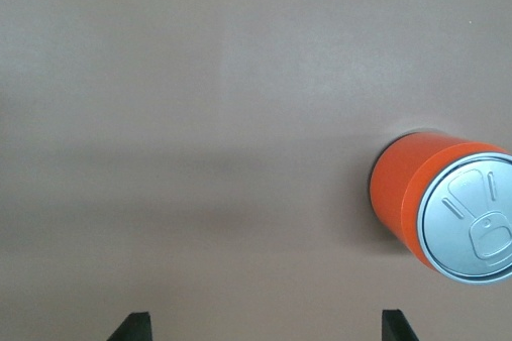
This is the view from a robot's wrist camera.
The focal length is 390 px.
Estimate how much forward motion is left before the fingertips draw level with the orange can. Use metres.
About 0.291 m, forward only.
Could you work out how far sideways the hand must move to line up with the orange can, in metres?
Roughly 0.217 m to the right for the orange can.
